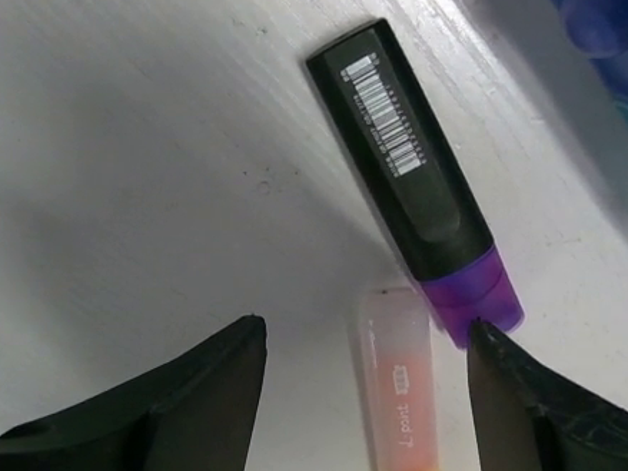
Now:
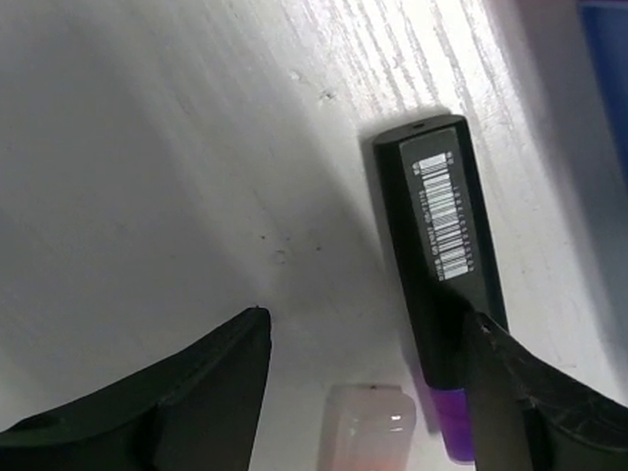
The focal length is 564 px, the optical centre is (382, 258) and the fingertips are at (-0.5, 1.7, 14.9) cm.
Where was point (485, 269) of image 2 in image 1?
[441, 159]
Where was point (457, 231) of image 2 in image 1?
[399, 127]
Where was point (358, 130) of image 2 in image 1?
[295, 54]
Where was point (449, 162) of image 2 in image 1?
[376, 63]
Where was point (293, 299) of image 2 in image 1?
[287, 223]
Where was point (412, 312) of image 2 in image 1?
[384, 212]
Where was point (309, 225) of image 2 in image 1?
[282, 153]
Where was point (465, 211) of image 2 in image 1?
[403, 106]
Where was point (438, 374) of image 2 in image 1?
[423, 268]
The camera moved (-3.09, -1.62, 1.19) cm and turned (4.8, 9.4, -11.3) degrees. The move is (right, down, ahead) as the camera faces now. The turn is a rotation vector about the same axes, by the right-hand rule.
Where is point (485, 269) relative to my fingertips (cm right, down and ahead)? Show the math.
In image 1: (441, 159)
Lens distortion: small
Without the rotation = (441, 159) rotated by (-4.8, -9.4, 11.3) degrees = (362, 212)
Shift in x = 362 - 485 = -123 px
Pixels from centre = 362 - 382 = -20 px
Depth = (focal length × move right - pixels from centre × move ahead) / shift = (564 × (-3.09) - (-20) × 1.19) / (-123) = (-1742.76 - (-23.8)) / (-123) = -1718.96 / (-123) = 14.0 cm
Right of the camera = (x - centre x) × depth / focal length = (485 - 382) × 14.0 / 564 = 2.6 cm
Down from the camera = (y - centre y) × depth / focal length = (269 - 258) × 14.0 / 564 = 0.3 cm
From the fingertips = (right, down, depth) - fingertips = (2.6, 0.3, 14.0) - (-0.5, 1.7, 14.9) = (3.1, -1.4, -0.9) cm
Is that point where the fingertips would close? maybe
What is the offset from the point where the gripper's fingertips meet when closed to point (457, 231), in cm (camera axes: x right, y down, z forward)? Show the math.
In image 1: (399, 127)
Lens distortion: small
Without the rotation = (399, 127) rotated by (-4.8, -9.4, 11.3) degrees = (328, 172)
Shift in x = 328 - 457 = -129 px
Pixels from centre = 328 - 382 = -54 px
Depth = (focal length × move right - pixels from centre × move ahead) / shift = (564 × (-3.09) - (-54) × 1.19) / (-129) = (-1742.76 - (-64.26)) / (-129) = -1678.5 / (-129) = 13.0 cm
Right of the camera = (x - centre x) × depth / focal length = (457 - 382) × 13.0 / 564 = 1.7 cm
Down from the camera = (y - centre y) × depth / focal length = (231 - 258) × 13.0 / 564 = -0.6 cm
From the fingertips = (right, down, depth) - fingertips = (1.7, -0.6, 13.0) - (-0.5, 1.7, 14.9) = (2.2, -2.3, -1.9) cm
Is that point where the fingertips would close? no
